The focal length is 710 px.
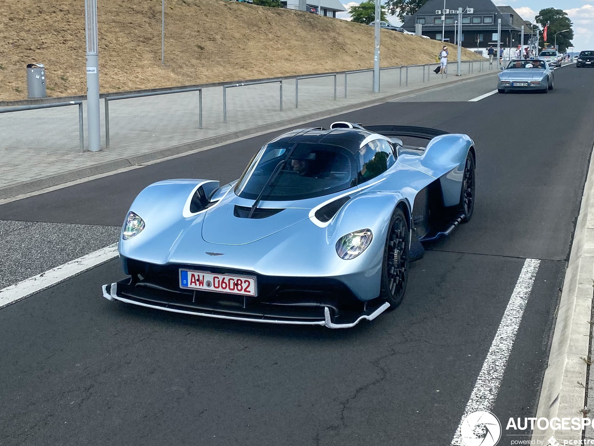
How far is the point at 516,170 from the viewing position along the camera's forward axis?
1061cm

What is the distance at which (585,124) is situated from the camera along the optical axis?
16382 millimetres

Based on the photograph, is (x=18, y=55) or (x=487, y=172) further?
(x=18, y=55)

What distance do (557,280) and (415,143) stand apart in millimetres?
6698

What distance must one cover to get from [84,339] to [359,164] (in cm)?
245

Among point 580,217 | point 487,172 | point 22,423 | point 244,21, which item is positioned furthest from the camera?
point 244,21

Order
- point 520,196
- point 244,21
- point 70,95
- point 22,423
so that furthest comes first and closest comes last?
point 244,21, point 70,95, point 520,196, point 22,423

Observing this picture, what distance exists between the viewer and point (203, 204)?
5513 millimetres

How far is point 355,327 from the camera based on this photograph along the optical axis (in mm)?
4630

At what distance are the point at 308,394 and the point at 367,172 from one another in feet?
7.60

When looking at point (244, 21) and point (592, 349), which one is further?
point (244, 21)

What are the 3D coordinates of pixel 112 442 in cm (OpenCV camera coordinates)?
(-86, 102, 327)

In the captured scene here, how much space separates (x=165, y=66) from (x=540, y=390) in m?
31.2

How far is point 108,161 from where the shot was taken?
1133 cm

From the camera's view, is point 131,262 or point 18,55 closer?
point 131,262

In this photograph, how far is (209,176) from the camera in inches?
412

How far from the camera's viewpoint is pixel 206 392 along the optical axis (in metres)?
3.76

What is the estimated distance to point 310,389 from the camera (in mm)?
3795

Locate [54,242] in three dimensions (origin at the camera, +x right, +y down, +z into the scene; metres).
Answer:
(-2.38, 0.19, 6.87)

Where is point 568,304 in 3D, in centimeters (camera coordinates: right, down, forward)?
(180, 54, 472)

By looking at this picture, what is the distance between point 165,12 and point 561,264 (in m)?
36.9

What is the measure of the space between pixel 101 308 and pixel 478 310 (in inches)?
105

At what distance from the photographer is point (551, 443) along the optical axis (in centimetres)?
304
